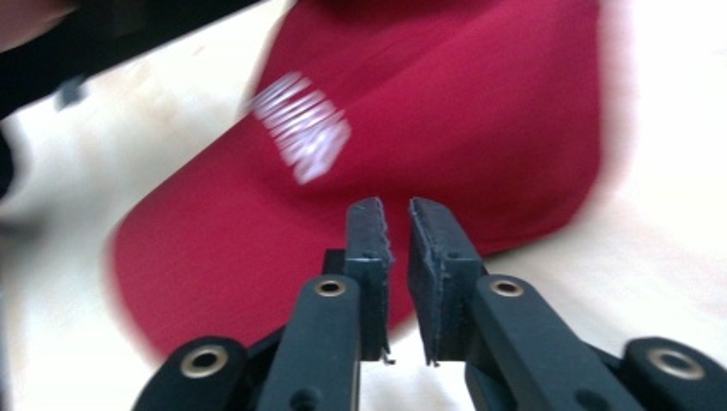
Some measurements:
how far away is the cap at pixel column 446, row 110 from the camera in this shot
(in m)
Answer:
0.117 m
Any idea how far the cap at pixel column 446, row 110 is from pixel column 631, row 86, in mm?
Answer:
166 mm
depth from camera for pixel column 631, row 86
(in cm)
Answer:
21.4 cm
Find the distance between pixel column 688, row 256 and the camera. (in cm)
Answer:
14.3 cm
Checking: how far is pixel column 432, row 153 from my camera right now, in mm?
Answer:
120 mm
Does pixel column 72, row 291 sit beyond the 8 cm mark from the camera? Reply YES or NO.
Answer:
YES
